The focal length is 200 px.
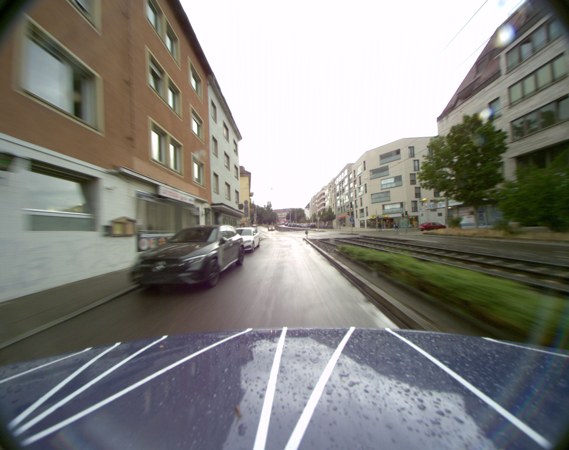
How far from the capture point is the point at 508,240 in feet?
45.0

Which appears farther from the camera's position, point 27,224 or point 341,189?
point 341,189

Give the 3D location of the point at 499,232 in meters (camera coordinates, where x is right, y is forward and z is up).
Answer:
(15.92, 14.88, -0.42)

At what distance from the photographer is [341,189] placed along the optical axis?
73.0 meters

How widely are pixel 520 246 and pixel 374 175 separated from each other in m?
38.7

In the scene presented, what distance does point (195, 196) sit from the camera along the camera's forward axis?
517 inches

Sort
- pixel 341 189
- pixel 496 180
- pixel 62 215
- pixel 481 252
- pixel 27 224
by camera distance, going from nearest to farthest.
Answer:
pixel 27 224
pixel 62 215
pixel 481 252
pixel 496 180
pixel 341 189

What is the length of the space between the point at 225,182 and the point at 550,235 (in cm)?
2341

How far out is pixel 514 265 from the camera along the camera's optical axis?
7.33 meters

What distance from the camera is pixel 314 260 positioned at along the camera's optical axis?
9.05m

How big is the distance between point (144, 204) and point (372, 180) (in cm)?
4828

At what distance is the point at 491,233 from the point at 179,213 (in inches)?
867

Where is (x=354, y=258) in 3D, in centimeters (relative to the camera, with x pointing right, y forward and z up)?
(233, 671, -104)

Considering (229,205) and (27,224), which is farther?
(229,205)

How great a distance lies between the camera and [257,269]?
7.72 m

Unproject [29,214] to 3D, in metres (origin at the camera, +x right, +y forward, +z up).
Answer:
(-6.26, 4.88, 0.32)

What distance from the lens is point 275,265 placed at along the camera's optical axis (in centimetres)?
840

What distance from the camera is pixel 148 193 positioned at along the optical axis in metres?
8.56

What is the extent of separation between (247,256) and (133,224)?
532 cm

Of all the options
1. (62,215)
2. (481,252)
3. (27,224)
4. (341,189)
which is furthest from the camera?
(341,189)

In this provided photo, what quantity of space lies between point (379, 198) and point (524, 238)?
113ft

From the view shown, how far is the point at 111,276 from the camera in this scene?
6.58 meters
